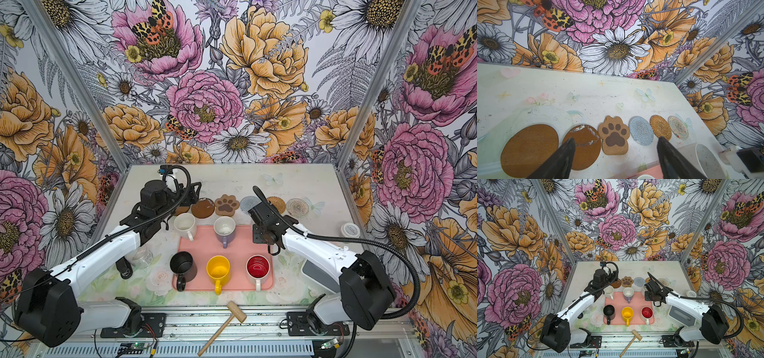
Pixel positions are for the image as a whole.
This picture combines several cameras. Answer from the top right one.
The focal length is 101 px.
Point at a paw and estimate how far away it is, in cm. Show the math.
Location: (614, 136)
Edge pixels: (599, 135), (629, 134)
Span in the image = √((629 - 599)² + (135 - 134)²) = 30 px
Actual span ≈ 10.9 cm
Depth = focal length · actual span / span in the image = 101 · 10.9 / 30 = 36.7 cm
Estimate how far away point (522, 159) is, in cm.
23.2
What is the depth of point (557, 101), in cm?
35.5
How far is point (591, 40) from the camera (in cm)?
40.6
